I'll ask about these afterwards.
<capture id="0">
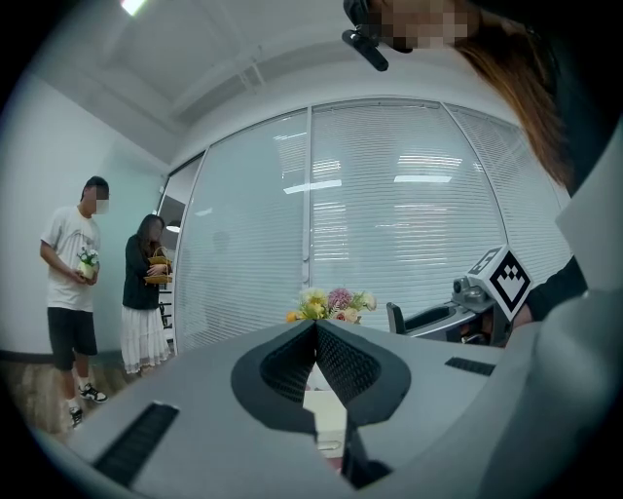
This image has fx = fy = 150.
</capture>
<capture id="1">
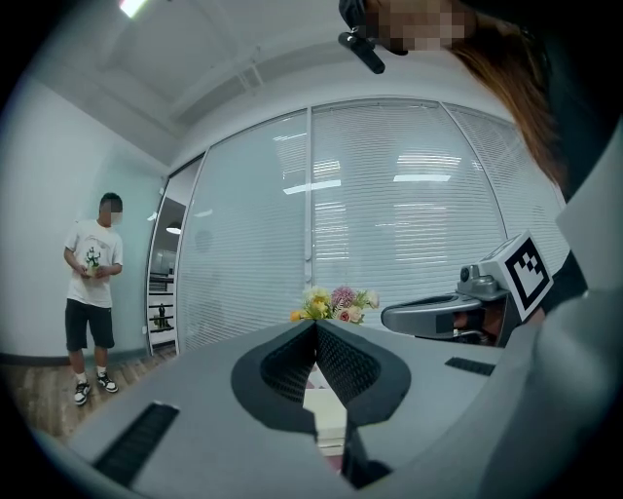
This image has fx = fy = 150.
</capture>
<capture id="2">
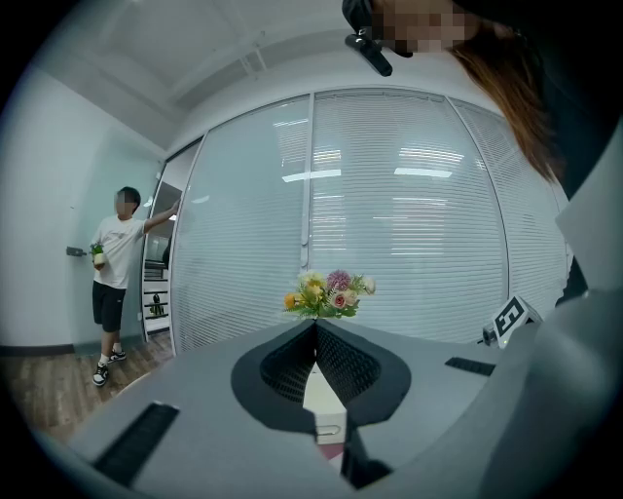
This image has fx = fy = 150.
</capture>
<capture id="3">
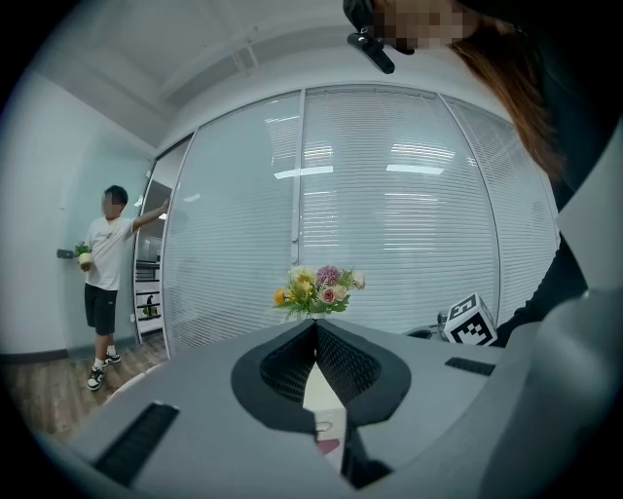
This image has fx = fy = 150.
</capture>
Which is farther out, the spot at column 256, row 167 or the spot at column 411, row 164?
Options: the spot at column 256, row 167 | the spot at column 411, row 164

the spot at column 256, row 167

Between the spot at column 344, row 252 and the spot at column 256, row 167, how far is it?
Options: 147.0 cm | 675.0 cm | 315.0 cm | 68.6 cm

68.6 cm

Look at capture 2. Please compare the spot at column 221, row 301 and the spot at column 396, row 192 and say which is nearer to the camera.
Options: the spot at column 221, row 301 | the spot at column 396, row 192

the spot at column 396, row 192

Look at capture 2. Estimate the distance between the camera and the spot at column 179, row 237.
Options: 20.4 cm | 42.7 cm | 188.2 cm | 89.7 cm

89.7 cm

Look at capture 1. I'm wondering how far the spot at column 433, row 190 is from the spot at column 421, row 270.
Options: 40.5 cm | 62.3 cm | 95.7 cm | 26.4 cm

40.5 cm

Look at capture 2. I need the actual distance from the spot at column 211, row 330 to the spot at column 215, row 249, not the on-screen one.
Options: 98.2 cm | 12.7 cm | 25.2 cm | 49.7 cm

49.7 cm

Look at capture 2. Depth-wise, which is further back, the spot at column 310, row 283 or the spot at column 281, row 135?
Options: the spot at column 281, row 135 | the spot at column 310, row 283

the spot at column 281, row 135

